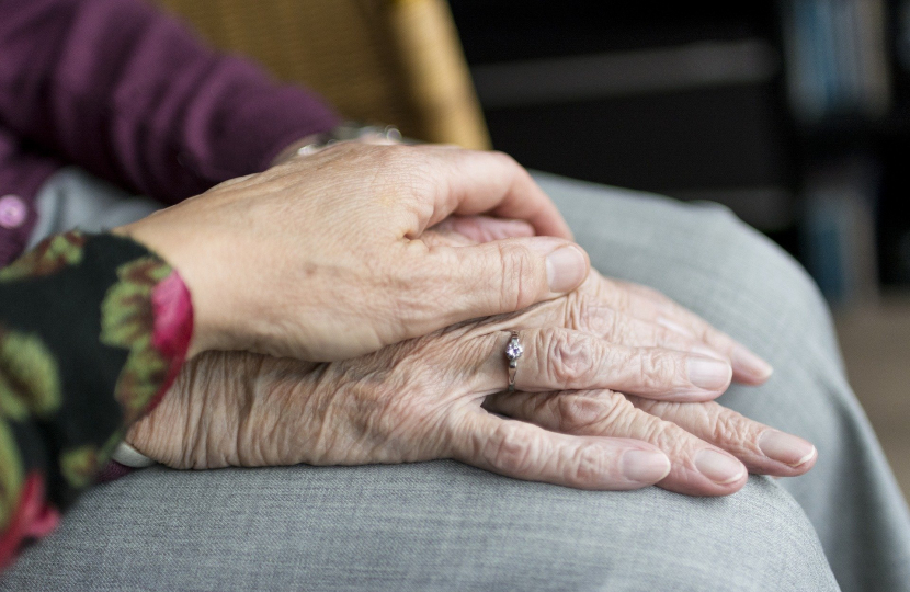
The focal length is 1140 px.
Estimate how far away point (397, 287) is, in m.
0.327
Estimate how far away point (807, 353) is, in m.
0.398
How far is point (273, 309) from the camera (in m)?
0.318
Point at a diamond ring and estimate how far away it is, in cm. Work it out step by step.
Location: (513, 359)
Edges: (511, 391), (514, 331)
Span in the image = sqrt((514 - 511)^2 + (391 - 331)^2) = 60 px
True span ≈ 1.8 cm
Depth = focal length * true span / span in the image = 1140 * 1.8 / 60 = 34.2 cm
